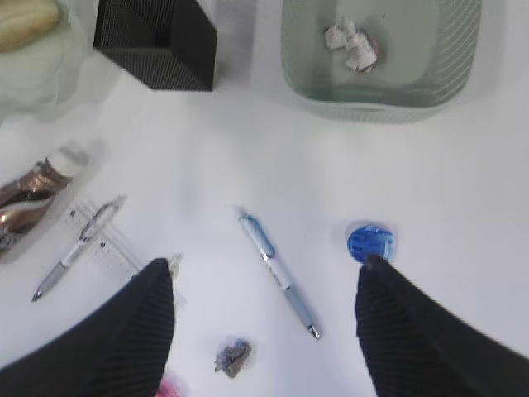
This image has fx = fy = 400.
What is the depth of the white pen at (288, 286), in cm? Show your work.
Physical size ≈ 14.1 cm
Endpoints: (243, 211), (320, 338)
Apparent size = sqrt((320 - 243)^2 + (338 - 211)^2) = 149 px
Distance = focal length * physical size / apparent size = 400 * 14.1 / 149 = 37.9 cm
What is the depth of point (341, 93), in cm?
41.2
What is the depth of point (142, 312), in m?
0.09
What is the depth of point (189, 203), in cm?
42.8
